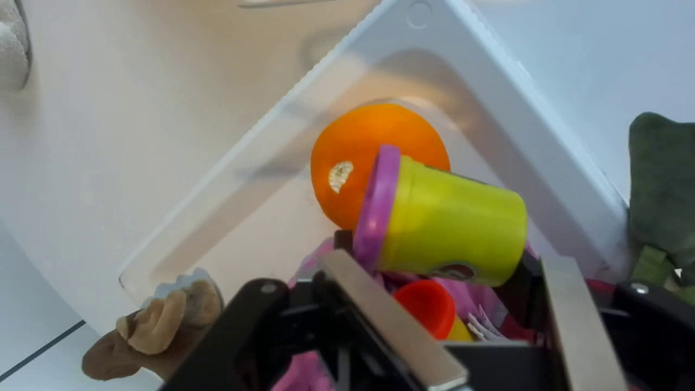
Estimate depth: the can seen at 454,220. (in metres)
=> 0.134
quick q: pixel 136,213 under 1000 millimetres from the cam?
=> yes
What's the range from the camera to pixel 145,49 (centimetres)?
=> 45.2
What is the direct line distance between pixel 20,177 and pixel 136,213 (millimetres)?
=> 214
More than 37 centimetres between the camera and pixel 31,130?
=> yes
